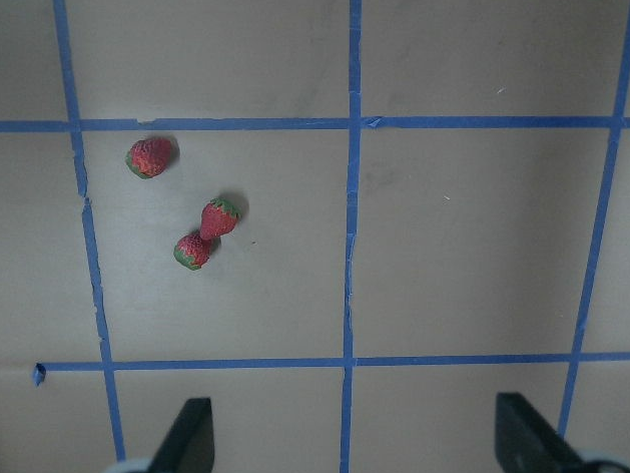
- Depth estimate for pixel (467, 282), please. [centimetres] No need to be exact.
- 45cm.
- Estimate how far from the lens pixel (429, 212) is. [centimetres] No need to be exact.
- 43cm.
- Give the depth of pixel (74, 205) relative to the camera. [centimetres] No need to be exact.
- 42cm.
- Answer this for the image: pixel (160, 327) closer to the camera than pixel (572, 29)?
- Nope.
